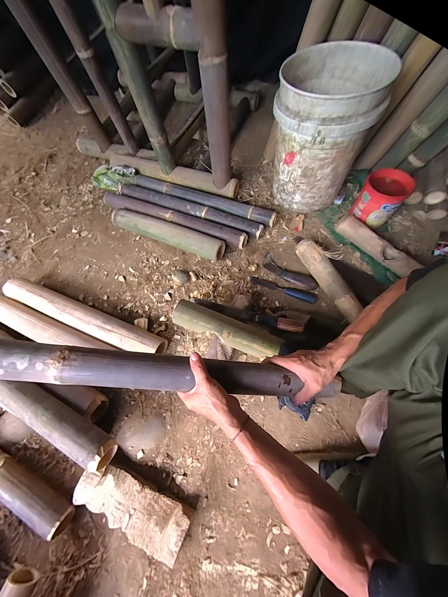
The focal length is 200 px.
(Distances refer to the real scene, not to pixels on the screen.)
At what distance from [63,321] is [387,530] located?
0.895 meters

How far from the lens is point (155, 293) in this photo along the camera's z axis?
2.481 ft

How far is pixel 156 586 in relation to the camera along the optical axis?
46.9cm

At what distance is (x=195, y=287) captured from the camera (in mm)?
758

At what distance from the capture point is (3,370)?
31.6 centimetres

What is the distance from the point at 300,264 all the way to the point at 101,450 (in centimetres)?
79.1

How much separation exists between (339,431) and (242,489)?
30.0 centimetres

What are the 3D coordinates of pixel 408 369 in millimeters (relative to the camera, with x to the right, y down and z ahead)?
(226, 87, 252)

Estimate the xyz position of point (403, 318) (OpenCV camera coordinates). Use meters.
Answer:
(0.215, 0.023, 0.246)

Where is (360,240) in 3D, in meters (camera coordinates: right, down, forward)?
(0.483, -0.206, 0.727)

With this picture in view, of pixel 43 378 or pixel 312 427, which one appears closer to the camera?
pixel 43 378

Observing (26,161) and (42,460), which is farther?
(26,161)

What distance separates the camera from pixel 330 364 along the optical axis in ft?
1.282

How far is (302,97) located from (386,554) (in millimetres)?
855

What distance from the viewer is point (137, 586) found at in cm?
46.5

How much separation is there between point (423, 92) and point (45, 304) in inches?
56.29

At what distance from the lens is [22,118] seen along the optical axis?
1.179 metres

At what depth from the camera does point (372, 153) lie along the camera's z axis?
2.778 ft

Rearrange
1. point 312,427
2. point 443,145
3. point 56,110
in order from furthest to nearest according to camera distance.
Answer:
point 56,110 > point 443,145 > point 312,427

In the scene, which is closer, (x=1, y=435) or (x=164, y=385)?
(x=164, y=385)

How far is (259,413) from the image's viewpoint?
58.8 centimetres

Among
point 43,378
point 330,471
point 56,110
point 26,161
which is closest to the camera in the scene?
point 43,378

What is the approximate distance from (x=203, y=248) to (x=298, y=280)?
352mm
